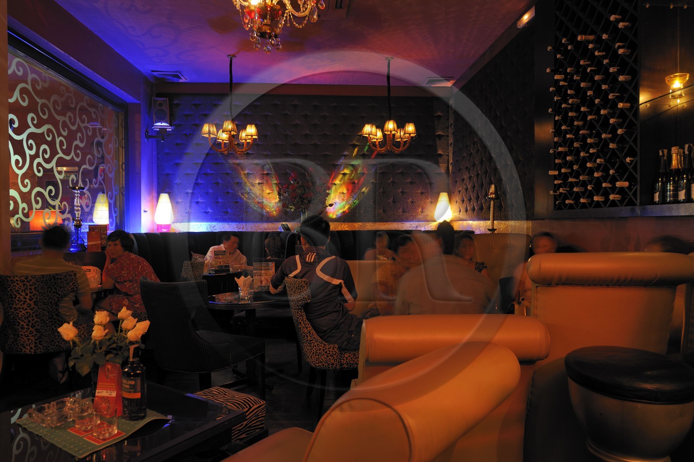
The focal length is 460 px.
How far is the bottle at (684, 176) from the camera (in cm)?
238.0
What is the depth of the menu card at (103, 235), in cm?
450.0
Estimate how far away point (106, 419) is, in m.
1.47
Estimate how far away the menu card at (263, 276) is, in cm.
393.0
